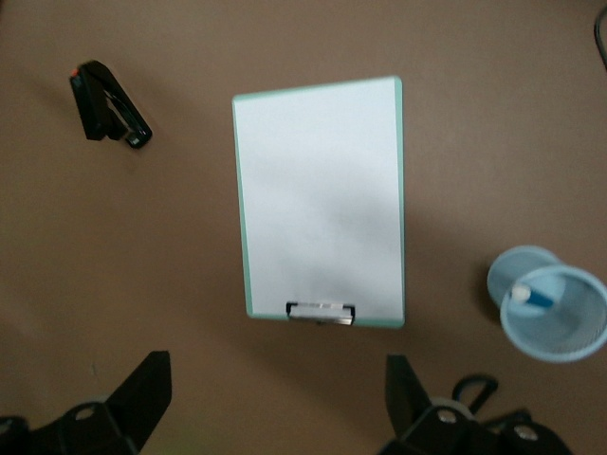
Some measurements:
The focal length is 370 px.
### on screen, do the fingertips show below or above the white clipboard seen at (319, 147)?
Below.

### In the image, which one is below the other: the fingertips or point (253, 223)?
The fingertips.

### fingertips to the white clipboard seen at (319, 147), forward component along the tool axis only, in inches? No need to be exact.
Approximately 13 in.

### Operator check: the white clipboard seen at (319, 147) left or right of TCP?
Right.

